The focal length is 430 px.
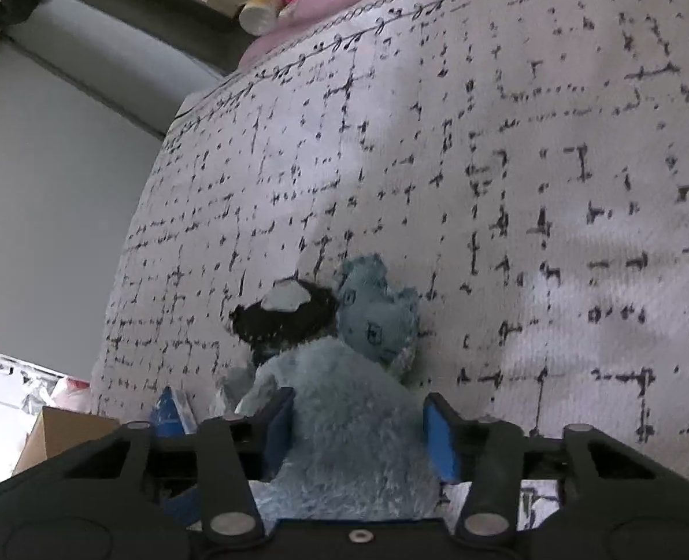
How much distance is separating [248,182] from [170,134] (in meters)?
0.265

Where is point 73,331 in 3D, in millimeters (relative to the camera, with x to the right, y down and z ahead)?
(-879, 157, 1191)

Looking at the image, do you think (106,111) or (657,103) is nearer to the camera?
(657,103)

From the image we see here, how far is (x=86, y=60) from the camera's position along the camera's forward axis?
109.0 cm

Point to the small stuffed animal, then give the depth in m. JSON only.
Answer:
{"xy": [377, 315], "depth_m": 0.192}

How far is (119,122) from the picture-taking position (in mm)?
1342

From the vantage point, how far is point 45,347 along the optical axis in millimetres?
1108

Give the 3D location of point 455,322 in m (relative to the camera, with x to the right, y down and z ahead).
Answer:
(0.049, 0.019, 0.185)

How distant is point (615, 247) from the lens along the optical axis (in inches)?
5.56

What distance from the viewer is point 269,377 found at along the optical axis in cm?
15.1

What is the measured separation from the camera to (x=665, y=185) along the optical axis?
0.135 metres

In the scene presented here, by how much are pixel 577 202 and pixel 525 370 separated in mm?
74

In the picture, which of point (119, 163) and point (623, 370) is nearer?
point (623, 370)

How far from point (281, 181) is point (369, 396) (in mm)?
220

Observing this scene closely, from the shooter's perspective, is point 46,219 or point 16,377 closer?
point 46,219

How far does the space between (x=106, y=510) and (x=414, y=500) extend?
0.098 m

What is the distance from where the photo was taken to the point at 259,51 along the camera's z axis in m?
0.472

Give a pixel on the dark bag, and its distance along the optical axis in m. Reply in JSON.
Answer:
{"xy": [285, 315], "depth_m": 0.222}

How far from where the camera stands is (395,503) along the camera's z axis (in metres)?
0.120
